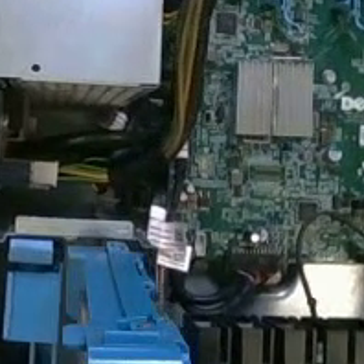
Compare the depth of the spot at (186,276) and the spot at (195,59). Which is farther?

the spot at (186,276)

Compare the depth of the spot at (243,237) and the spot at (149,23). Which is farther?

the spot at (243,237)

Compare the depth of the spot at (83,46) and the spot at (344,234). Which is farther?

the spot at (344,234)

